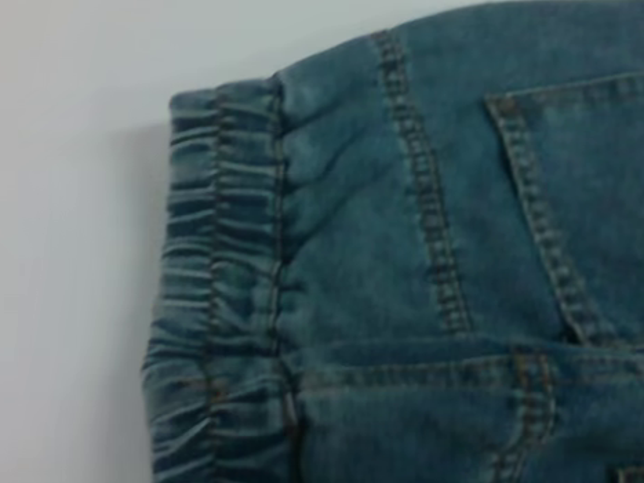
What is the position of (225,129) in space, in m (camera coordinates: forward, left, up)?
(0.303, 0.035, 0.041)

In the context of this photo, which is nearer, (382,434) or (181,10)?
(382,434)

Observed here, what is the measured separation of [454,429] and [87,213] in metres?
0.148

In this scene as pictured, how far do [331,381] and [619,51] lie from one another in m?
0.193

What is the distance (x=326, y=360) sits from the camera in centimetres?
26.9

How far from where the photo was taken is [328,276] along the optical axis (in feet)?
0.943

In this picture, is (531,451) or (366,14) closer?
(531,451)

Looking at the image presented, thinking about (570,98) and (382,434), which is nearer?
(382,434)

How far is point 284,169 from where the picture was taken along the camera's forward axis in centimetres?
30.4

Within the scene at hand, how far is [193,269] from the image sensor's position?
28.2cm

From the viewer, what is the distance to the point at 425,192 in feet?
1.020

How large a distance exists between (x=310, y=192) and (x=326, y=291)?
0.129 feet

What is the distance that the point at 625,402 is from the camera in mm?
268

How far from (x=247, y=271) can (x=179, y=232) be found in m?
0.027

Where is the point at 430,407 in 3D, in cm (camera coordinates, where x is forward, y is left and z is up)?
(26.1, -3.3, -5.1)

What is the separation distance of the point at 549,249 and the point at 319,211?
0.273 ft

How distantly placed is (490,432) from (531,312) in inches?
2.05

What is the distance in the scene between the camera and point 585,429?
10.35 inches

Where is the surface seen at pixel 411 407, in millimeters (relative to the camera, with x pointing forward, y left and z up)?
(261, -27, -51)

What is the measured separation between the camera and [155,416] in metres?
0.254

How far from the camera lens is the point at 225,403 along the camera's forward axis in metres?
0.256
